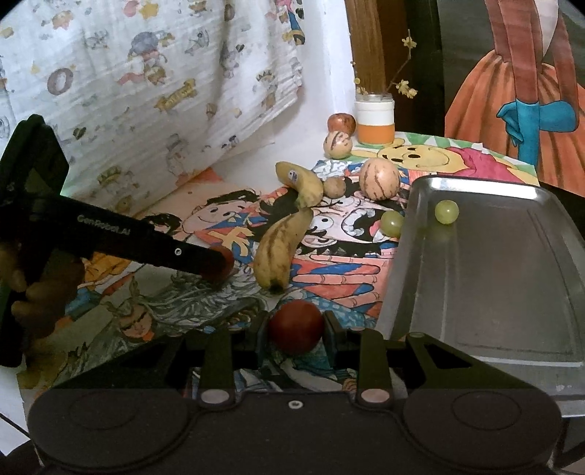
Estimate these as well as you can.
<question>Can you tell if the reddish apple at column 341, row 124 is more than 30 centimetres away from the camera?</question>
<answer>yes</answer>
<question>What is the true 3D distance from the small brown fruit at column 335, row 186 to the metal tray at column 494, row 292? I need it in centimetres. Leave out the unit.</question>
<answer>21.6</answer>
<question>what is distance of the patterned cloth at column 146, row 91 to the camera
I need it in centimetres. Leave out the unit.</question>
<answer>27.4</answer>
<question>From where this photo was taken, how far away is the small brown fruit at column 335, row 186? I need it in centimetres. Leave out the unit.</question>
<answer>32.2</answer>
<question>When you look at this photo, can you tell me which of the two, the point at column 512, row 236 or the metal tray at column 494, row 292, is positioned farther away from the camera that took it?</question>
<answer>point at column 512, row 236</answer>
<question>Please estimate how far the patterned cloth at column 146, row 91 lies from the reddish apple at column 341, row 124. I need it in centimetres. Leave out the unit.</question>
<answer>41.9</answer>
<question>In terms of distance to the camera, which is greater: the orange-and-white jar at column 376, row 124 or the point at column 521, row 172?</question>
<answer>orange-and-white jar at column 376, row 124</answer>
